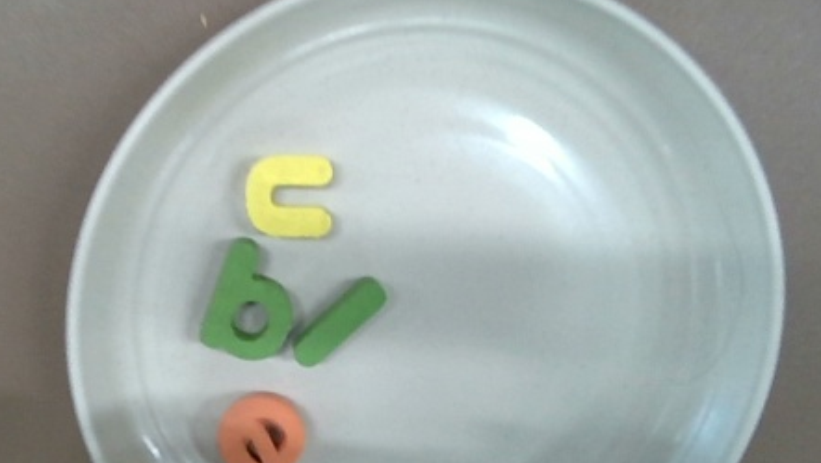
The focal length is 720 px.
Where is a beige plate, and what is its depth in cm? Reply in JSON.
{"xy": [547, 281], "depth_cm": 22.0}
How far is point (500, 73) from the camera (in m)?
0.204
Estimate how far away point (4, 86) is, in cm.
19.9
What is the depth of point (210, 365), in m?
0.216
